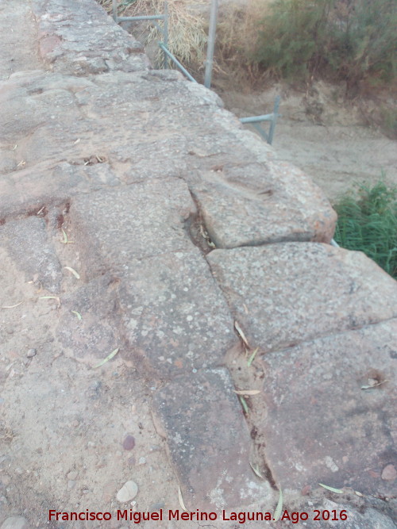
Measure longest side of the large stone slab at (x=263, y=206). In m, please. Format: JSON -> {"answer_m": 0.57}
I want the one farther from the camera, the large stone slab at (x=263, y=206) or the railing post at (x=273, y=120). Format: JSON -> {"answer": "railing post"}
